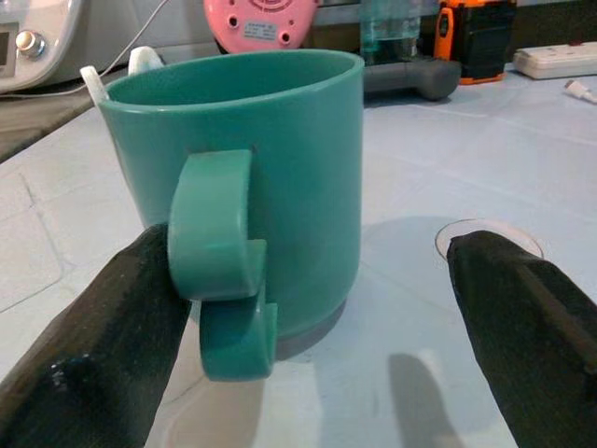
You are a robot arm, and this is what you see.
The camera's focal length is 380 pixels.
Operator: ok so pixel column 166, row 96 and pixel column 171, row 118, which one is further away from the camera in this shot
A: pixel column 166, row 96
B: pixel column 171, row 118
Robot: A
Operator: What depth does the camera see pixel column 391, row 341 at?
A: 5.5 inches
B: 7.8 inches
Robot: A
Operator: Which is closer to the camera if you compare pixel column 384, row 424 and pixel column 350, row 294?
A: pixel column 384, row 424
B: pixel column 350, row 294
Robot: A
